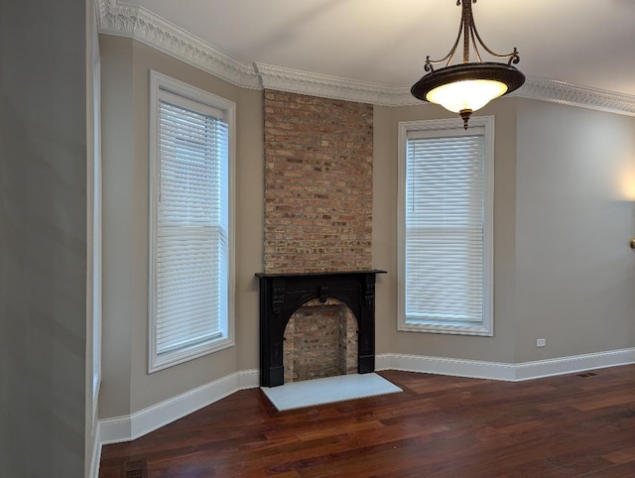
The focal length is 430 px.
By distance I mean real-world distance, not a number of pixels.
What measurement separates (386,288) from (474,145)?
1.77m

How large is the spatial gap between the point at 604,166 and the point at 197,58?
4.43 meters

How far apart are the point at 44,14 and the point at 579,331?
532cm

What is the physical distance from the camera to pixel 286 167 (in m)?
4.20

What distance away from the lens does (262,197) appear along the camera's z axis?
13.6 feet

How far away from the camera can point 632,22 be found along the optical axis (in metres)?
3.13

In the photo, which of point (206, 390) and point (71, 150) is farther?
point (206, 390)

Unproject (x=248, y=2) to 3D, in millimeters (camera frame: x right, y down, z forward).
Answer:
(-458, -1571, 2887)

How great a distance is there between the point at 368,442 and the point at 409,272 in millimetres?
2060

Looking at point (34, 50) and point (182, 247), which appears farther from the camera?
point (182, 247)

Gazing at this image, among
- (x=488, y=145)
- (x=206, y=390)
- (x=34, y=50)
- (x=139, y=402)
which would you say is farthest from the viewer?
(x=488, y=145)

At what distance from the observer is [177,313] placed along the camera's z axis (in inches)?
139

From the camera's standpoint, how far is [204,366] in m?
3.73

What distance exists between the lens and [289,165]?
166 inches

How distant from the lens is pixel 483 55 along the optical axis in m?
3.76

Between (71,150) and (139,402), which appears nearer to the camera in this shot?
(71,150)

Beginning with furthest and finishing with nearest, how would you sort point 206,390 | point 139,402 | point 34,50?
point 206,390, point 139,402, point 34,50

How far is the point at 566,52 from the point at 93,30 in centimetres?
360

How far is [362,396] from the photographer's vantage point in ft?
12.9

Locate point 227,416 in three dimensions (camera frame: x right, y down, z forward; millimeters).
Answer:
(-724, 1428, 3506)

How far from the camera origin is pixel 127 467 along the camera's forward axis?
2721 millimetres

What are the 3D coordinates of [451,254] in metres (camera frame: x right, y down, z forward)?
(1.43, 0.16, 4.62)

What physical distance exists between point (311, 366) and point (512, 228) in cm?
250
